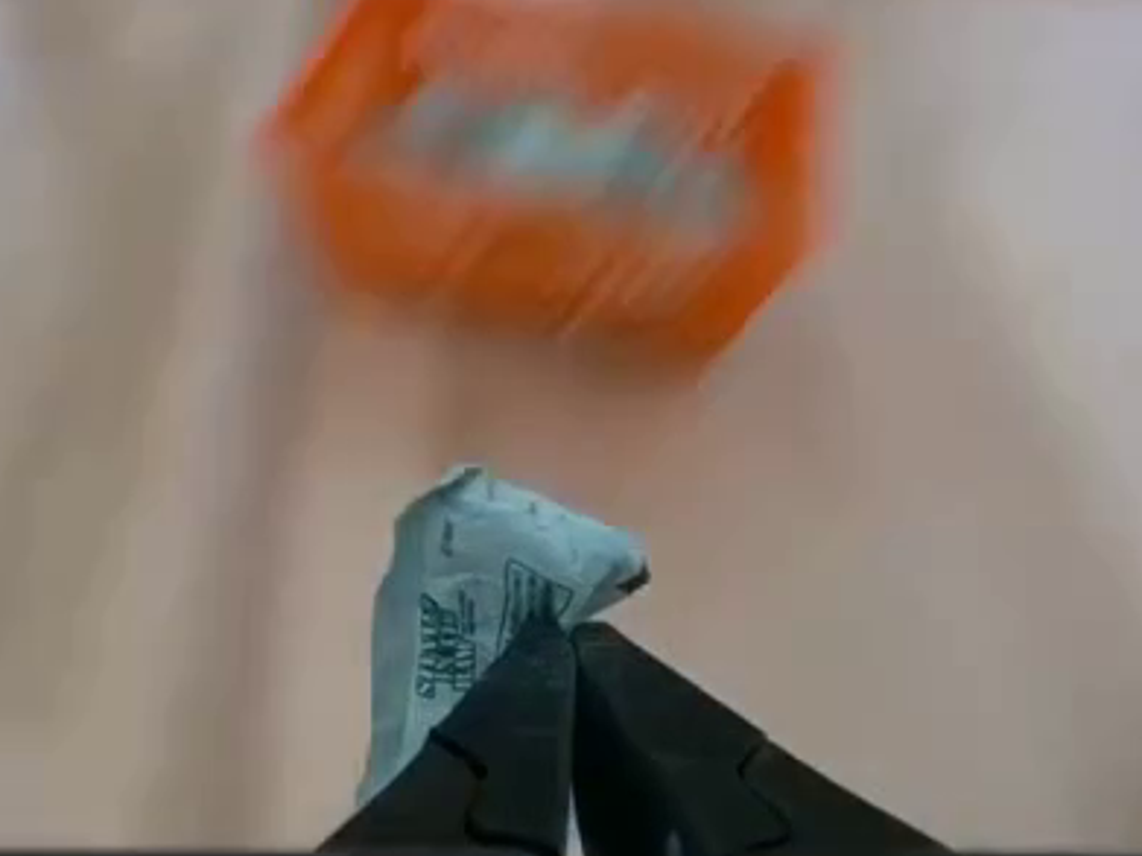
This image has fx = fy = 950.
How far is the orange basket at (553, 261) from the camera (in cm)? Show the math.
Physical size ~ 15.1 cm
Opposite edges: (279, 110), (811, 203)
Size in the image = sqrt((811 - 279)**2 + (203 - 110)**2) = 540 px
Distance = focal length * physical size / size in the image = 950 * 15.1 / 540 = 26.6 cm
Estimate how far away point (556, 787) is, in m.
0.067
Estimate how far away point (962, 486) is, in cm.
26.1
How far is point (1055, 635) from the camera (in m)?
0.237
